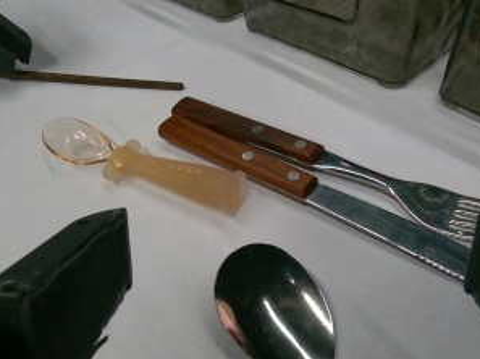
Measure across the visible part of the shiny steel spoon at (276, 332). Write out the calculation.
Physical size ≈ 3.4 cm
Opposite edges: (249, 355), (324, 293)
Apparent size = √((324 − 249)² + (355 − 293)²) = 97 px
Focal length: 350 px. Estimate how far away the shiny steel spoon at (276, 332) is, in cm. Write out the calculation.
Distance from the camera = focal length × physical size ÷ apparent size = 350 × 3.4 ÷ 97 = 12.3 cm
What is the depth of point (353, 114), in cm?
20.0
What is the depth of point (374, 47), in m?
0.205
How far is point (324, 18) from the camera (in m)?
0.219
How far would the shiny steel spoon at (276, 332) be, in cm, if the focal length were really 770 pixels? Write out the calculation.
Distance from the camera = focal length × physical size ÷ apparent size = 770 × 3.4 ÷ 97 = 27.0 cm
